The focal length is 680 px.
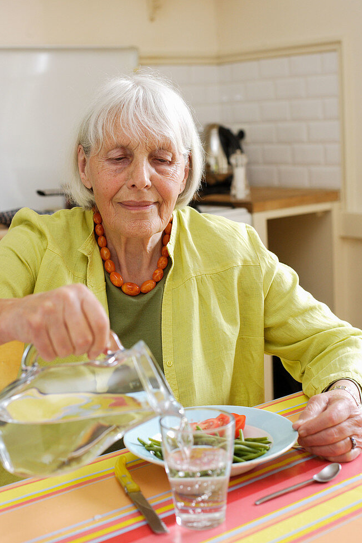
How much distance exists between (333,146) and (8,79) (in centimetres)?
141

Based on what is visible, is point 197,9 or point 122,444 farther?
point 197,9

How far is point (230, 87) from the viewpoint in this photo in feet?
11.4

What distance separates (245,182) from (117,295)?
1.67 meters

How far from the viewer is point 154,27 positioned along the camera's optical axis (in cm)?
326

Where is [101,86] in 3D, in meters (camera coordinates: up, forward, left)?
(0.38, 1.38, 0.16)

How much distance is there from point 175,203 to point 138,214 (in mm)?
165

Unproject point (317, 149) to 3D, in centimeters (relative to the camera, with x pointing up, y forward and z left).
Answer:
(54, 305, -61)

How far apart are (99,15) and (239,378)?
221 centimetres

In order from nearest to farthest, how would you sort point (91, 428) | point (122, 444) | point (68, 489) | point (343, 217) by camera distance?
point (91, 428) < point (68, 489) < point (122, 444) < point (343, 217)

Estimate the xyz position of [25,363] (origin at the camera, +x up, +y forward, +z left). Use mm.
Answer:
(-104, 764, 175)

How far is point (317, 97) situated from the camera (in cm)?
300

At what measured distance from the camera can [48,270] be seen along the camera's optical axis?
4.42 ft

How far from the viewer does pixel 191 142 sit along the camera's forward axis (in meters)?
1.42

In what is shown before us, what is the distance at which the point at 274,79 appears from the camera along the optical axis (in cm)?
319

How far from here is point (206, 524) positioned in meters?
0.78

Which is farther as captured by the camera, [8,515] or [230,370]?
[230,370]

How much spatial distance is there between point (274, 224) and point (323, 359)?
6.83 feet

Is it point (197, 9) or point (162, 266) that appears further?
point (197, 9)

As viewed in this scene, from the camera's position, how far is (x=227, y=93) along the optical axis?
349cm

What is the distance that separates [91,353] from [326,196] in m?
2.32

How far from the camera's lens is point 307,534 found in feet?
2.50

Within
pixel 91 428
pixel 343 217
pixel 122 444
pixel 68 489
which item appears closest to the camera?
pixel 91 428
